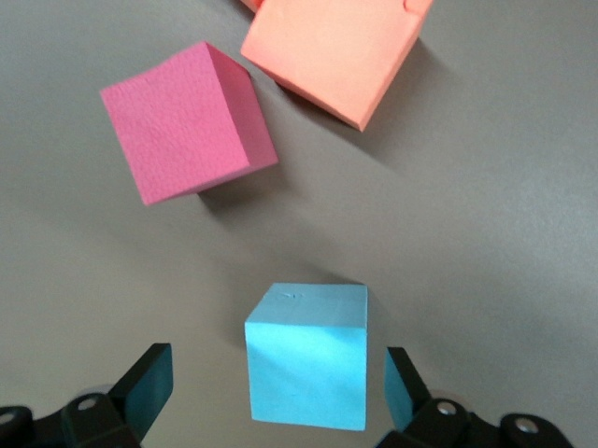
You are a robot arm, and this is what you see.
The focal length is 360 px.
**Question:** Should someone behind the camera, looking the same way, grab the pinkish-red block at (188, 119) with their right or left hand if they want to reach across their body? Answer in JSON.
**Answer:** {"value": "right"}

**Question:** To separate the orange block at (337, 51) from the pinkish-red block at (188, 119) by inserting the gripper between them, on which side of the pinkish-red block at (188, 119) does it enter in the image, left or right? Answer in JSON.
**Answer:** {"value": "right"}

**Question:** Were the photo printed and hung upside down on a wall, which of the orange block at (337, 51) or the light blue block at (306, 330) would be seen nearer the ceiling? Answer in JSON.
**Answer:** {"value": "the light blue block"}

